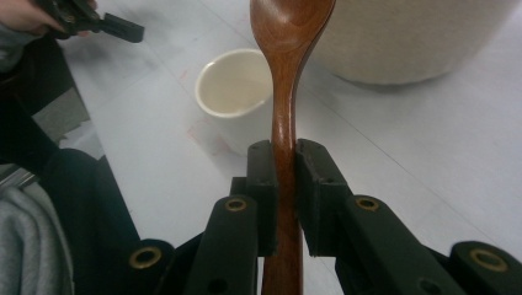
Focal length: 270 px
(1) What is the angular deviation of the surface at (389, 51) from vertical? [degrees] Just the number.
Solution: 3
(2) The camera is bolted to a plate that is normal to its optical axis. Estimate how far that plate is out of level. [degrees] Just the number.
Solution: 30
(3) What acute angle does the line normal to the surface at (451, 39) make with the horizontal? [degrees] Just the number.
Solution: 1
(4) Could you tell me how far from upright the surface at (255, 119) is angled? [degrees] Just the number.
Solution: 0
